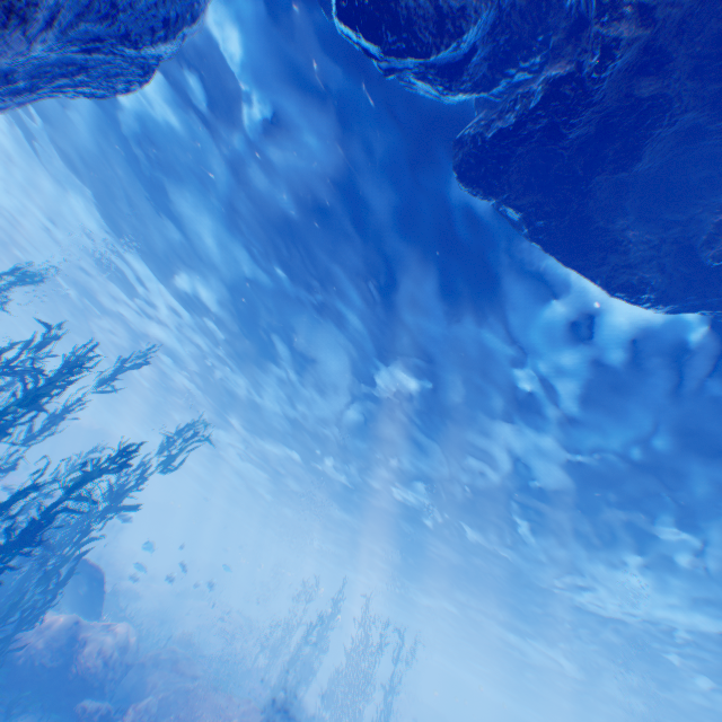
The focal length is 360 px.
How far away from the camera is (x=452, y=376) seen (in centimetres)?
1240

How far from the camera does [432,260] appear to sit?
973 centimetres

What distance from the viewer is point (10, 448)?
91.1 feet

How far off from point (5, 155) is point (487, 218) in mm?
21898

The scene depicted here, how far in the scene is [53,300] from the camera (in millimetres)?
27719

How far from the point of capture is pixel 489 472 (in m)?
15.3

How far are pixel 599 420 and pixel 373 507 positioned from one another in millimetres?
17527

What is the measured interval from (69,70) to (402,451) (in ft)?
53.8

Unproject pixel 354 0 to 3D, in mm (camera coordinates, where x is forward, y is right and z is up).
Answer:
(4488, -77, 4481)

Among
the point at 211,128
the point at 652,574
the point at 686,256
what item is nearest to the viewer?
the point at 686,256

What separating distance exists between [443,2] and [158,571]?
50.6m

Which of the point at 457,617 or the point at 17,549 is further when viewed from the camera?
the point at 457,617

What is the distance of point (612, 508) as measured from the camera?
13.1 m

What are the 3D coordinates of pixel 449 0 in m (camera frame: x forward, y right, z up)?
(4.47, 1.10, 4.47)

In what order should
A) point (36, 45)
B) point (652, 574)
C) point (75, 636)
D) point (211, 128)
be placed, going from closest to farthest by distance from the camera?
point (36, 45) → point (211, 128) → point (75, 636) → point (652, 574)

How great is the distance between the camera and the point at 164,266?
653 inches

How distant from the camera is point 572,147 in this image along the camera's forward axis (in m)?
5.48

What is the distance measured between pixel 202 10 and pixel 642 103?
6069 mm

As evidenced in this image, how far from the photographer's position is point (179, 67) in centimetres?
943

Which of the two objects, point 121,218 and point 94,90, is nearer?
point 94,90

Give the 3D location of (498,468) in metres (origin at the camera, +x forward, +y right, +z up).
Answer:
(14.81, 5.62, -4.42)

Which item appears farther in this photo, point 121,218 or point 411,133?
point 121,218

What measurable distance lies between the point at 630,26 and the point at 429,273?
6.30 m
